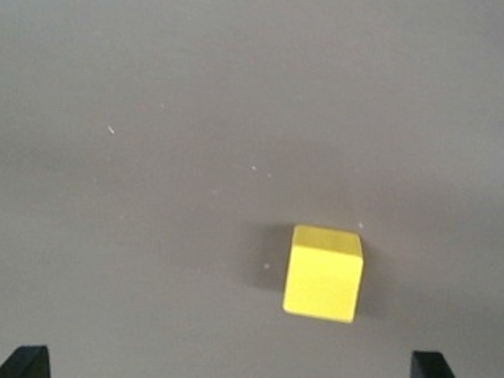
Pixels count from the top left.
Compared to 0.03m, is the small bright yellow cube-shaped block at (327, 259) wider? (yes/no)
Yes
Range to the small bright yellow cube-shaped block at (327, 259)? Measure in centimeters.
41.5cm
